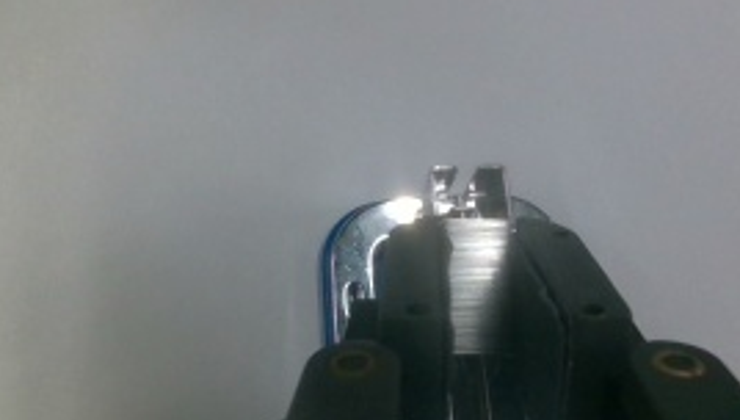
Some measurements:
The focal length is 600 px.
Between the surface at column 37, row 197 and the surface at column 222, row 186, how far is it in inches? A rough figure will do. Write numbers in words.

two inches

I'd like to know the distance between the surface at column 131, row 142 and the surface at column 258, row 23. Measure in inches. A rough figure will do. Write numbers in words.

two inches

Give me the depth of the surface at column 528, row 17. Measure in inches. A rough figure will do. Write numbers in words.

seven inches

Camera distance of the surface at column 258, row 23 in inches? A rough figure will do. Write numbers in words.

seven inches

